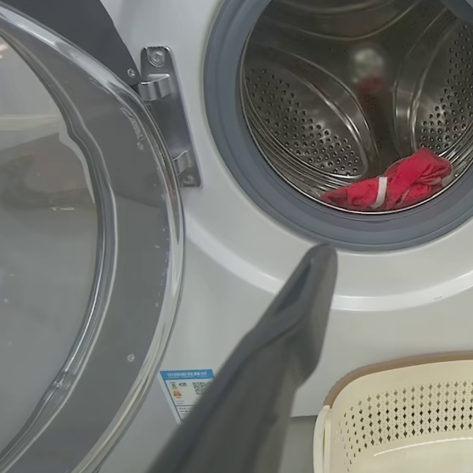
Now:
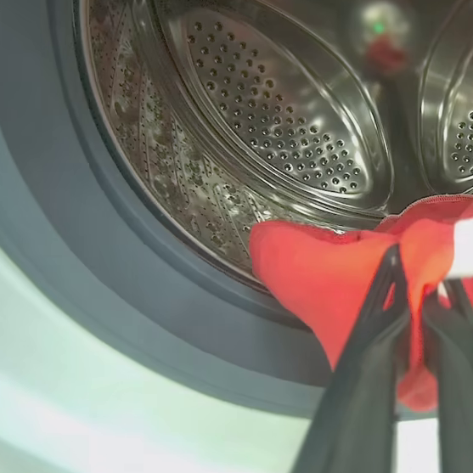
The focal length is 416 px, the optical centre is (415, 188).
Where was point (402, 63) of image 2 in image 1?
[381, 85]
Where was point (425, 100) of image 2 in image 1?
[398, 108]
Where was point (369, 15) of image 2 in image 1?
[359, 58]
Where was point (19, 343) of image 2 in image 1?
[219, 212]
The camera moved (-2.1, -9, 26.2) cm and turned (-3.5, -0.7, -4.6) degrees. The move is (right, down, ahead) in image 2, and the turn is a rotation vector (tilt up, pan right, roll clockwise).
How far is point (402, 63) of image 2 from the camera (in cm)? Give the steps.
In image 1: (381, 85)
Lens distortion: small
With the camera's turn undone = (381, 85) rotated by (3.5, 0.7, 4.6) degrees = (395, 55)
Parallax in y = 55 - 63 = -8 px, too small to triangulate
Depth ≈ 48.9 cm
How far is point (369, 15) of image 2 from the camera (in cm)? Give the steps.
In image 1: (359, 58)
Lens distortion: small
With the camera's turn undone = (359, 58) rotated by (3.5, 0.7, 4.6) degrees = (375, 26)
Parallax in y = 26 - 15 = 11 px
Pixels from centre = 26 - 188 = -162 px
Depth = (focal length × move down - pixels from centre × move ahead) / parallax = (416 × (-9) - (-162) × 26.2) / 11 = (-3744 - (-4244.4)) / 11 = 500.4 / 11 = 45.5 cm
